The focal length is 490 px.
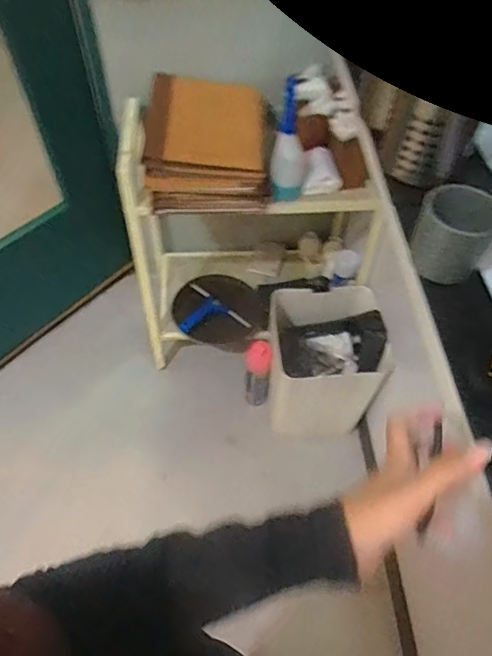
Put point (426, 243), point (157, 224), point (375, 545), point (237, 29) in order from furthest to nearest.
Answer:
point (157, 224) > point (237, 29) > point (426, 243) > point (375, 545)

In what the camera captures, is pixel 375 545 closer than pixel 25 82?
Yes

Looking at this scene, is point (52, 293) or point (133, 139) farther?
point (52, 293)

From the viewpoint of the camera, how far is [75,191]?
4.457ft

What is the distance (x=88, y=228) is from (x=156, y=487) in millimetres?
818

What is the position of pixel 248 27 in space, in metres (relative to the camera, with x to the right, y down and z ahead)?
(0.005, -0.627, 1.028)

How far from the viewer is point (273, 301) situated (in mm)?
1272

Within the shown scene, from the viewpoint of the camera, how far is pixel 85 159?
131.5 cm

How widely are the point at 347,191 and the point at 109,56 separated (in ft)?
1.97

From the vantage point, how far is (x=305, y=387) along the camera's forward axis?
1.19 meters

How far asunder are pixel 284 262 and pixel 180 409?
57.4 cm

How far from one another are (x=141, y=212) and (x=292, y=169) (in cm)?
34.1

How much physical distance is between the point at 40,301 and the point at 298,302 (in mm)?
800

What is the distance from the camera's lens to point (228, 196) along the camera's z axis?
1.09 m

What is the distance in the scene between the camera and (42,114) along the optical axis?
116.4 cm

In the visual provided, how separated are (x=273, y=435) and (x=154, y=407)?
404mm

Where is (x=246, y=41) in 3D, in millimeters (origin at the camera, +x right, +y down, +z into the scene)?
(2, -609, 1047)

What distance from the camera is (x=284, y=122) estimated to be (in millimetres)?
1040

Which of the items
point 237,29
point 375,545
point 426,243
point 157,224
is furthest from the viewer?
point 157,224

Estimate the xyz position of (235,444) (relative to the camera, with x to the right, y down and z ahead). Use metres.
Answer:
(-0.031, 0.354, 1.500)

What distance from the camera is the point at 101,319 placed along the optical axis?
1606 millimetres

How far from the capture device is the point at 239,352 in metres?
1.51

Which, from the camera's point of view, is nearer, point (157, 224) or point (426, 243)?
point (426, 243)
